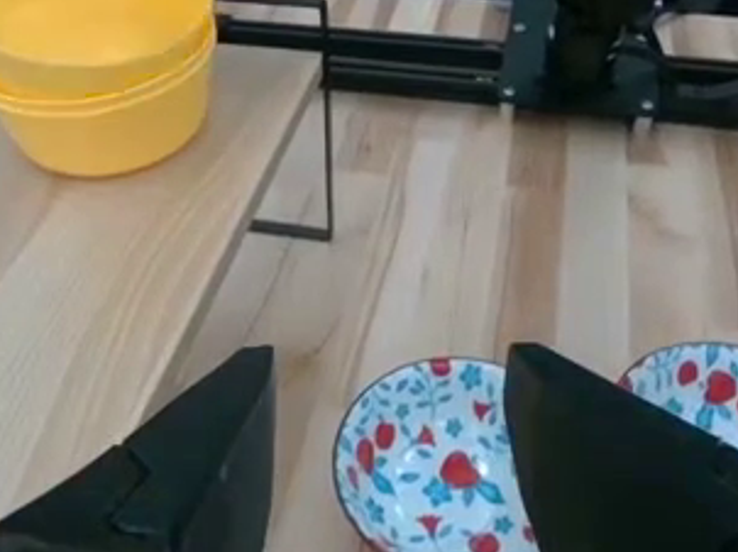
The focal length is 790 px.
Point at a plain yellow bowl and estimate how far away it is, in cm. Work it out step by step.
Position in the image: (101, 140)
Opposite edges: (6, 130), (205, 107)
Size in pixels = √((205 − 6)² + (130 − 107)²) = 200 px
True size ≈ 9.2 cm
Depth = focal length × true size ÷ size in pixels = 790 × 9.2 ÷ 200 = 36.3 cm
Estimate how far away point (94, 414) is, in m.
0.28
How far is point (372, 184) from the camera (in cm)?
60.3
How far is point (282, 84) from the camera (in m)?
0.44
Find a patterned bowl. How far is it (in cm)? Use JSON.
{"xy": [426, 462], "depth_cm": 41.3}
